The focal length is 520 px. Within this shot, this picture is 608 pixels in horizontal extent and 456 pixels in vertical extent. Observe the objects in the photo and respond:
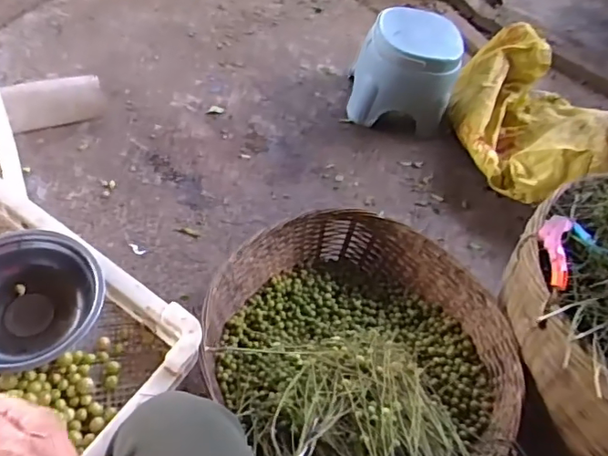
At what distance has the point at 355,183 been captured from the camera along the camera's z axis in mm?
1121

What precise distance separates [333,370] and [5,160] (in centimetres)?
67.6

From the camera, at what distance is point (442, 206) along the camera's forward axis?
1.096 meters

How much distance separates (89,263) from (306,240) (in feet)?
1.350

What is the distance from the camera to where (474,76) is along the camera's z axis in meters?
1.201

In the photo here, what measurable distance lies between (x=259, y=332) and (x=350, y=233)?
0.239m

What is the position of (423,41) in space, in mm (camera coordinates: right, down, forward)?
(253, -398, 1118)

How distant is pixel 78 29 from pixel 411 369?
112.8 centimetres

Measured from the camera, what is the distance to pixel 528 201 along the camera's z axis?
41.18 inches

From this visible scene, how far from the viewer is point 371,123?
1.200 metres

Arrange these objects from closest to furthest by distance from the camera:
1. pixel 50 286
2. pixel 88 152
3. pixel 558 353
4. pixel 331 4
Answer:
1. pixel 50 286
2. pixel 558 353
3. pixel 88 152
4. pixel 331 4

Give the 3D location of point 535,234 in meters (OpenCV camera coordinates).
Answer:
(0.331, 0.009, 0.778)

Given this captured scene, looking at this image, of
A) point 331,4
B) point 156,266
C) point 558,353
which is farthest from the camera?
point 331,4

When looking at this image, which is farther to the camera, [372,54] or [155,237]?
[372,54]

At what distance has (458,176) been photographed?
1.125m

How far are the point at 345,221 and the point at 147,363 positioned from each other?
1.446ft

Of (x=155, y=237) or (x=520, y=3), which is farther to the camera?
(x=520, y=3)

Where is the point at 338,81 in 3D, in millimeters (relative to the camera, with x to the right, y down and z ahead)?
(86, -372, 1319)

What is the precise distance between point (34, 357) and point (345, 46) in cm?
110.8

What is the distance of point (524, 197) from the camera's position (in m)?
1.056

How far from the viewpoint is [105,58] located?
4.002 feet

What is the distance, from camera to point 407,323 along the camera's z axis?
870 millimetres

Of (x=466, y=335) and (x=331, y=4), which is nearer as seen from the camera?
(x=466, y=335)
